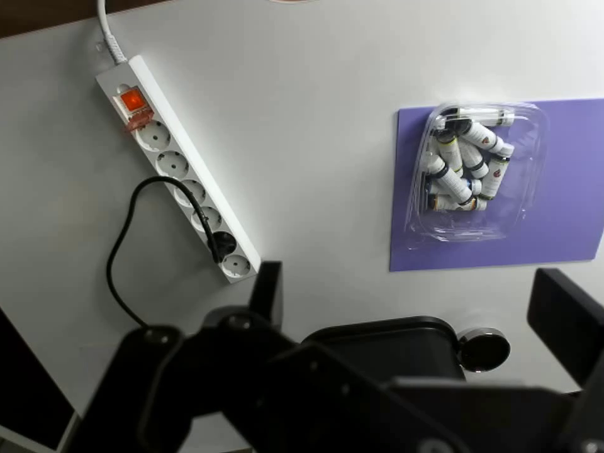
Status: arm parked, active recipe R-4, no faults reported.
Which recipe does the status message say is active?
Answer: R-4
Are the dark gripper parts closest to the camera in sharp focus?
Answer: No, the dark parts closest to the camera look blurry.
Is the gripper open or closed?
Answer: The gripper is open, with a wide gap between its two dark fingers.
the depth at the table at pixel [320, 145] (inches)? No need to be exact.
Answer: The camera is 24 inches from the table at pixel [320, 145].
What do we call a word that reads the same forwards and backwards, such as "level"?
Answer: A word that reads the same in both directions is called a palindrome.
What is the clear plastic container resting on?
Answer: It is resting on a flat purple sheet.
